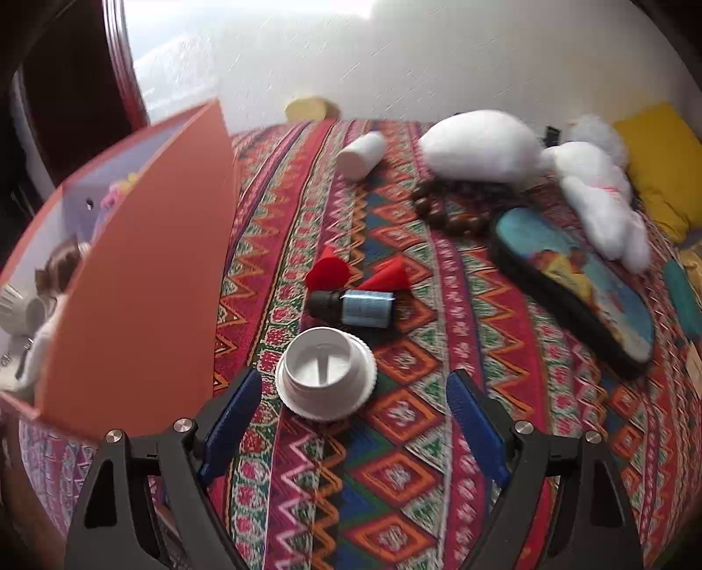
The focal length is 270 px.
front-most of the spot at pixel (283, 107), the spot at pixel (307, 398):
the spot at pixel (307, 398)
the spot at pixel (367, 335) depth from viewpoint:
189mm
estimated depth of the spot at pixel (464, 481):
125mm
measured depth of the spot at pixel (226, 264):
238mm
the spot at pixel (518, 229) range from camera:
213mm
